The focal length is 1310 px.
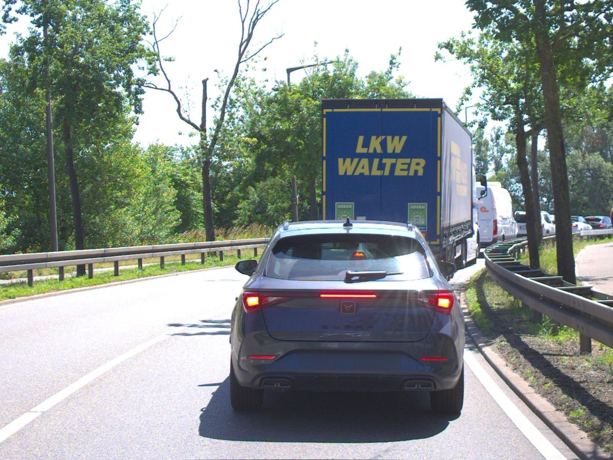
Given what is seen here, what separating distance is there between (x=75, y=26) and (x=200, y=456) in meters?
24.4

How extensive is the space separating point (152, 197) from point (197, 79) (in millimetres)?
8629

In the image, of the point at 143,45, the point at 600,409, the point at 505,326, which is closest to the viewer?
the point at 600,409

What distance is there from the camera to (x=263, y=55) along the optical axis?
43.2 m

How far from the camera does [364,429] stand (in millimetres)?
9342

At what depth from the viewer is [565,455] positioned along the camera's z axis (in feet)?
27.5

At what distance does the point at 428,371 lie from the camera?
28.9ft

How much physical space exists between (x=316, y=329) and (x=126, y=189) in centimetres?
3761

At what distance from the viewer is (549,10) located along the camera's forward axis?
19.2m

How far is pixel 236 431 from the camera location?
9.17 m

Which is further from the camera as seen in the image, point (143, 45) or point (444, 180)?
point (143, 45)

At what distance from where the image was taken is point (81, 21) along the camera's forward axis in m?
30.3

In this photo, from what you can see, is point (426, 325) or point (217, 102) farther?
point (217, 102)

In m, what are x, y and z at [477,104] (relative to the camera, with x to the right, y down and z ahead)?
(3.82, -2.78, 29.41)

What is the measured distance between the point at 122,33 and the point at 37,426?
2374 cm

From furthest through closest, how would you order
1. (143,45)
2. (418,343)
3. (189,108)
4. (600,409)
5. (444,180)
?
(189,108) > (143,45) > (444,180) > (600,409) > (418,343)

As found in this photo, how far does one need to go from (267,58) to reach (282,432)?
115ft

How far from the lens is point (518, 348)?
536 inches

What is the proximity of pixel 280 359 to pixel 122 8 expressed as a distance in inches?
938

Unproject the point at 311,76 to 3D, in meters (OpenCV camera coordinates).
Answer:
(0.22, -6.43, 55.35)

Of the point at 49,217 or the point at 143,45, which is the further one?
the point at 49,217

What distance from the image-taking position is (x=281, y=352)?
8836 millimetres

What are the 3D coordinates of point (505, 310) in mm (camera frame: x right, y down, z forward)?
(2833, 1136, 18746)
